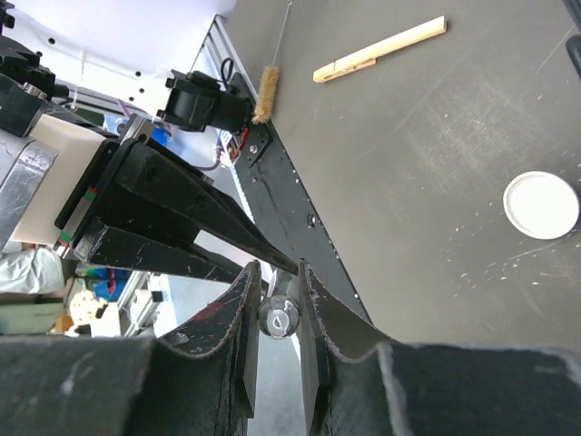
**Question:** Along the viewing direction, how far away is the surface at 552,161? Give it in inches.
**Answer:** 10.7 inches

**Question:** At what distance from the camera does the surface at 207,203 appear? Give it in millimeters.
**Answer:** 198 millimeters

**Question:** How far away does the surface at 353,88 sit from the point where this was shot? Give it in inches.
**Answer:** 17.4 inches

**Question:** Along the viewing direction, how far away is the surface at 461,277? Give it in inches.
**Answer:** 12.5 inches

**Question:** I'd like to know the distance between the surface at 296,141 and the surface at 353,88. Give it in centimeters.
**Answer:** 11.6 centimeters

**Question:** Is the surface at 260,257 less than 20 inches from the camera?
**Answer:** yep

